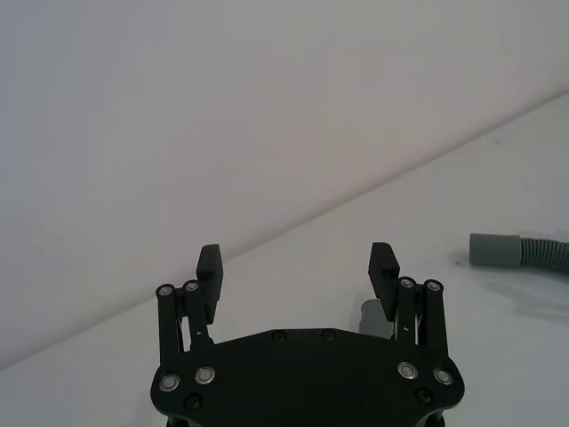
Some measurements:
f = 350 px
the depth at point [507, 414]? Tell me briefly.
Maybe 21.4 centimetres.
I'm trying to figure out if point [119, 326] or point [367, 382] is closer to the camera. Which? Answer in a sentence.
It's point [367, 382].
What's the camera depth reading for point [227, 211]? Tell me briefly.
Roughly 38.5 centimetres.
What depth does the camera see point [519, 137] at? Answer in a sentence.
I'd say 54.9 centimetres.
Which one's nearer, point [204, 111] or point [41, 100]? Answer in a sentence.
Point [41, 100] is closest.
